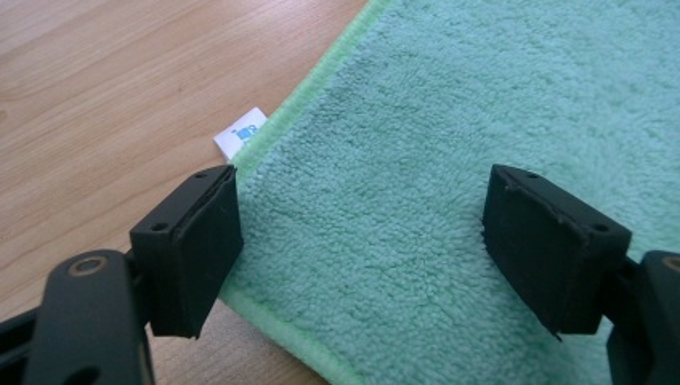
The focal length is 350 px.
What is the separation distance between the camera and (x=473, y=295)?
91 mm

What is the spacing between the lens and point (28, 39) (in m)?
0.167

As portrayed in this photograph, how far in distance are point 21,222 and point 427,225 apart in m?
0.147

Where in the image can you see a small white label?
(241, 133)

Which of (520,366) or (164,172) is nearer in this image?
(520,366)

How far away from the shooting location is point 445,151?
4.22 inches

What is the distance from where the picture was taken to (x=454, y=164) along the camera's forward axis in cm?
10.5

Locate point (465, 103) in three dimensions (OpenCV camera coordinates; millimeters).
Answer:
(41, -29, 114)

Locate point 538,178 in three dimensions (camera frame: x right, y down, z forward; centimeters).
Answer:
(4.9, -0.3, 8.5)

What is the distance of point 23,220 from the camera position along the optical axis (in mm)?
129

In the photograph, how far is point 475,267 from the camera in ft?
0.308

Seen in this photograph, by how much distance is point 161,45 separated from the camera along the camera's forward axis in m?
0.154

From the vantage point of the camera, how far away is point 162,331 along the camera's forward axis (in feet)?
0.231

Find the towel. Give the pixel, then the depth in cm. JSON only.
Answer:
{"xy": [448, 161], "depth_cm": 10.6}

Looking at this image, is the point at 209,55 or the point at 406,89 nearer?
the point at 406,89

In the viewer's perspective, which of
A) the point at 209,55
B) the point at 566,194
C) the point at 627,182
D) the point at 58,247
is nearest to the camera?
the point at 566,194

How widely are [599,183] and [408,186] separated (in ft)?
0.179

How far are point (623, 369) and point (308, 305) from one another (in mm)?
68

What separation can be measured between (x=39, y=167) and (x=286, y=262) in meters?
0.115
